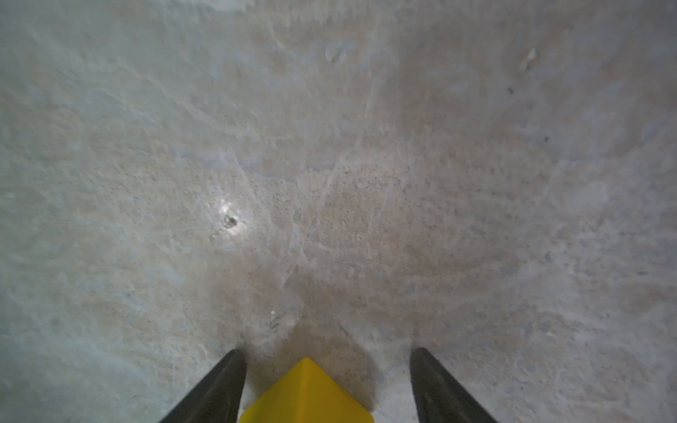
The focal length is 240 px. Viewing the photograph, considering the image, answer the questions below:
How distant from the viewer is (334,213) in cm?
7.8

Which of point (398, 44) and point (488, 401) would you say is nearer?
point (398, 44)

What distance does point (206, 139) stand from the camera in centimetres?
7.2

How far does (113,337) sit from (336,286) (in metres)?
0.088

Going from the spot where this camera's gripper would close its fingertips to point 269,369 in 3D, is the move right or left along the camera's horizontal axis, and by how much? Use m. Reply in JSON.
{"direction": "left", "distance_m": 0.024}

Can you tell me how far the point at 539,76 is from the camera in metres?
0.068

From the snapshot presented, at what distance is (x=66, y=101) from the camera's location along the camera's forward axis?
0.070 m

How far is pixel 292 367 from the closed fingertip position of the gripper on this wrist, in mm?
15

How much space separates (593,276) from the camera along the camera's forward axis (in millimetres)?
84

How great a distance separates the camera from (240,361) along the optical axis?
3.47 inches

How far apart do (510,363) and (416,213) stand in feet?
0.236

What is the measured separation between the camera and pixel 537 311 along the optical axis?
0.288 feet

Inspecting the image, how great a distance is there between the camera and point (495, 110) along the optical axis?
70 mm

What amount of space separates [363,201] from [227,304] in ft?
0.198

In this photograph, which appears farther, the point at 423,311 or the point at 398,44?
the point at 423,311

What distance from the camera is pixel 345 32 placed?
0.065 meters

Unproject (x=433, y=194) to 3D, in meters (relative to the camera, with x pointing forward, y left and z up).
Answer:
(0.077, -0.034, 0.008)

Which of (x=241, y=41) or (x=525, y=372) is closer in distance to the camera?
(x=241, y=41)

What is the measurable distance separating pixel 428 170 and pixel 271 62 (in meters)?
0.055

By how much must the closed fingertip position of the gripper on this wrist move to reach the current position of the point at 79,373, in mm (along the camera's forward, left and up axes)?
(0, 101, -7)

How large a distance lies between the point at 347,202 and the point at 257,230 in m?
0.031

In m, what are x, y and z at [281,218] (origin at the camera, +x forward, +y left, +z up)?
(0.079, 0.016, 0.001)

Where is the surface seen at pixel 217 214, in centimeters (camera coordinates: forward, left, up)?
(7.9, 3.7, 0.2)

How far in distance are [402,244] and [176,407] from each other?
0.258 ft

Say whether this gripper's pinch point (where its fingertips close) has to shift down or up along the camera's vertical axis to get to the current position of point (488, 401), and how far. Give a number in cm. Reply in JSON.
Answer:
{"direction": "down", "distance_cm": 2.0}
